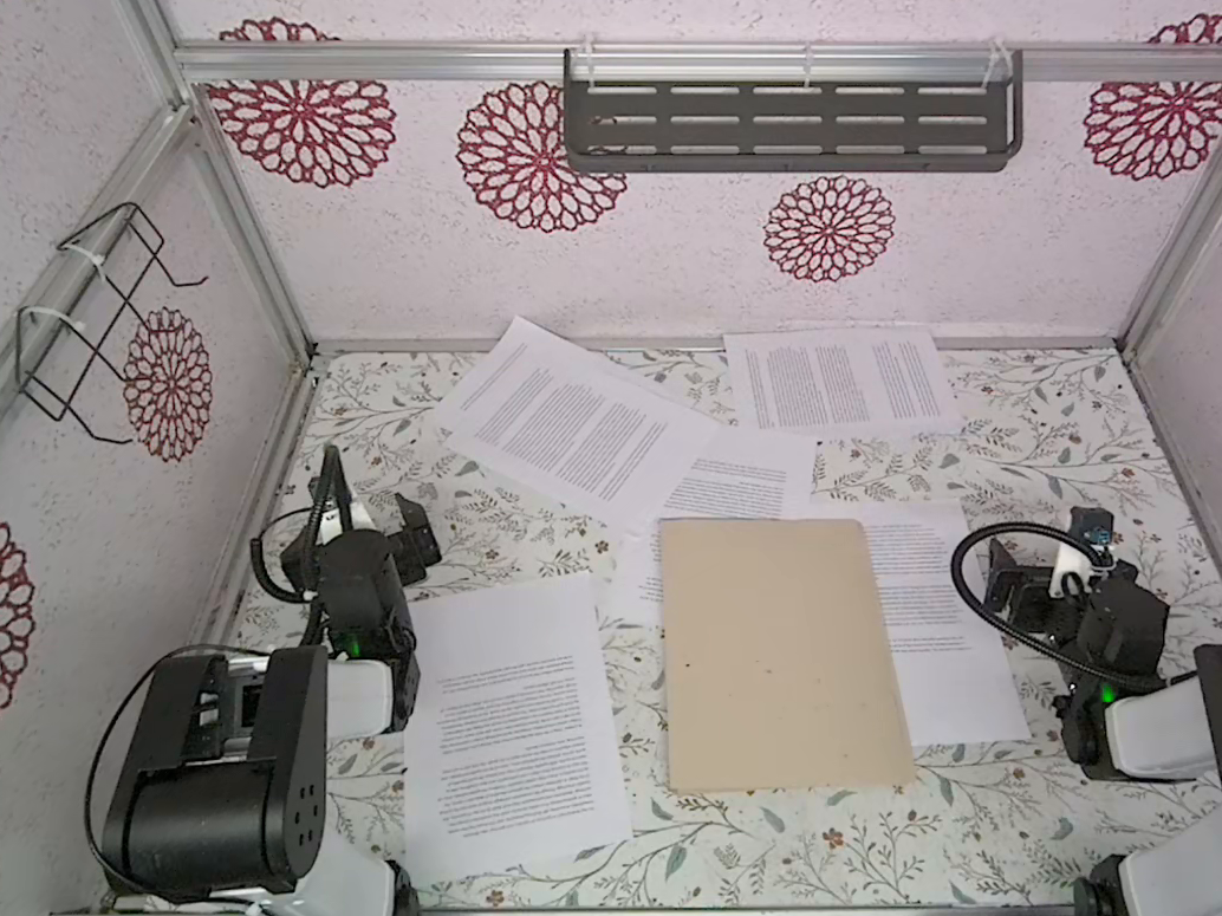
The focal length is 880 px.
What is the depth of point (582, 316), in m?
1.250
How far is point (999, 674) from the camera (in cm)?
92.1
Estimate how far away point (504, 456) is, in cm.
111.7
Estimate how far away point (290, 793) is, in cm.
46.1
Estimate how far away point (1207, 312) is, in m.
1.142
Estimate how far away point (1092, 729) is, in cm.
71.9
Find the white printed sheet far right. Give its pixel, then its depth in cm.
(871, 384), 119.4 cm
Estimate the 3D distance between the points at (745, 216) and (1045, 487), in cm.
50.6
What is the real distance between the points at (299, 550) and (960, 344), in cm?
89.7
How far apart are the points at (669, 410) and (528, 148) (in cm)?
37.1
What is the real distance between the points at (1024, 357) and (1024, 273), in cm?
11.8
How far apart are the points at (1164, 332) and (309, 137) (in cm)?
114.8
